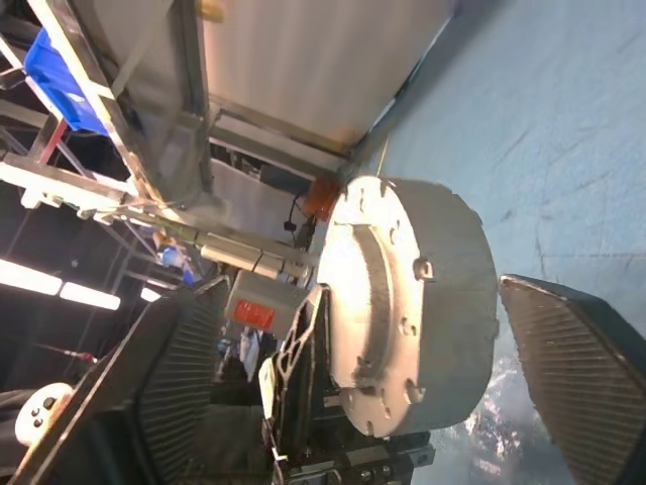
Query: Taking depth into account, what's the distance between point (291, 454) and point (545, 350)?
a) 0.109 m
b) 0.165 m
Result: a
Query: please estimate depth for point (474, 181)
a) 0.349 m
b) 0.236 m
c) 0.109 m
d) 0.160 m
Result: a
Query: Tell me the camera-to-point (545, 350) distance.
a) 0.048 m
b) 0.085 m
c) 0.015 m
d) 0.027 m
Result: b
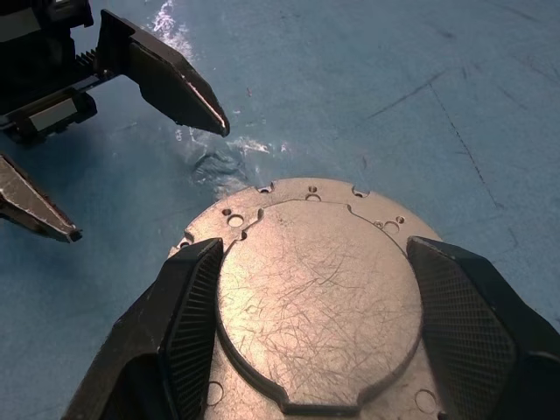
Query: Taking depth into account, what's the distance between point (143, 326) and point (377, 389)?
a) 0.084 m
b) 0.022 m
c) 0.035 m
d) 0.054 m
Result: d
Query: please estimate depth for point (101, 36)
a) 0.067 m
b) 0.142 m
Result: b
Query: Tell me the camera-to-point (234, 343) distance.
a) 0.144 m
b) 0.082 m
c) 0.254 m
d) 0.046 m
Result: b
